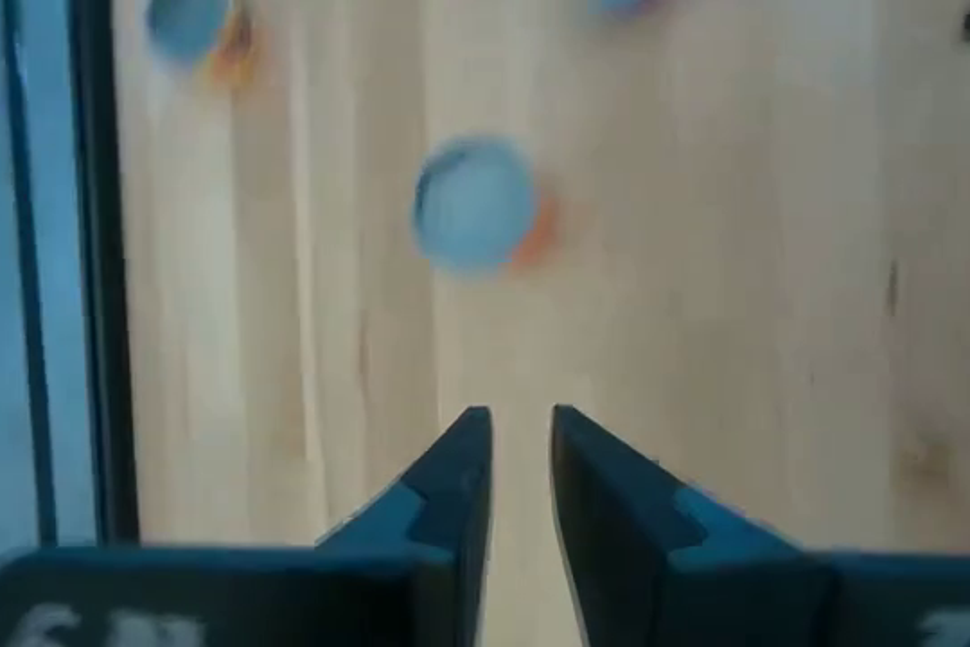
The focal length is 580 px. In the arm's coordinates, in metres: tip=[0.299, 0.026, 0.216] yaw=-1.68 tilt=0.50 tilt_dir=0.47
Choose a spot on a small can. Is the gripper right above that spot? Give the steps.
Small can: at (200, 29)
Going straight down, the gripper lands at: (600, 389)
Offset right in the picture: about -0.237 m
Offset up in the picture: about 0.225 m
Picture right, in the arm's axes = (cos(yaw), sin(yaw)) = (cos(-1.68), sin(-1.68)) = (-0.109, -0.994)
Picture up, in the arm's axes = (-sin(yaw), cos(yaw)) = (0.994, -0.109)
Move = offset right * picture right + offset up * picture up = -0.237 * (-0.109, -0.994) + 0.225 * (0.994, -0.109) = (0.249, 0.211) m
Target = tip + move = (0.299, 0.026) + (0.249, 0.211) = (0.548, 0.237) m
Length of the move = sqrt(0.249^2 + 0.211^2) = 0.326 m
Lined up (within 0.02 m)? 0.326 >= 0.02, so no
